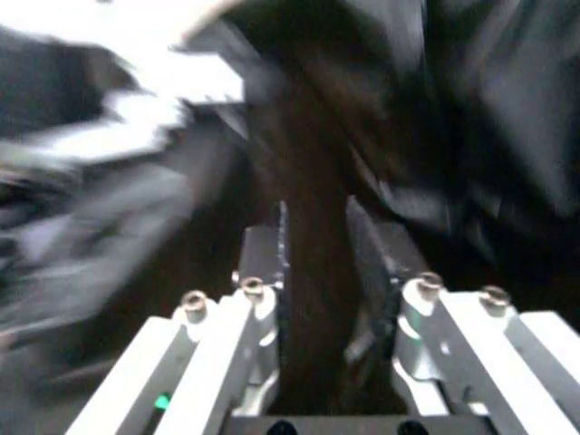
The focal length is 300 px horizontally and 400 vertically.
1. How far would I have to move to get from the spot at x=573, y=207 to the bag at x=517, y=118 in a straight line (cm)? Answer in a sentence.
The segment joining the spot at x=573, y=207 and the bag at x=517, y=118 has a length of 7.2 centimeters.
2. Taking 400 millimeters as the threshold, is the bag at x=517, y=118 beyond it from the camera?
No
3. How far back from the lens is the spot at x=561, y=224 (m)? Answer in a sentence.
The spot at x=561, y=224 has a depth from the camera of 0.250 meters.
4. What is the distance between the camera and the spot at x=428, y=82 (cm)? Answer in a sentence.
The z-distance from the camera to the spot at x=428, y=82 is 25.9 centimeters.
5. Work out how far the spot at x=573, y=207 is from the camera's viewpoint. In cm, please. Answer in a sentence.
The spot at x=573, y=207 is at a depth of 24.2 centimeters.
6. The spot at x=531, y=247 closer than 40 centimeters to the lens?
Yes
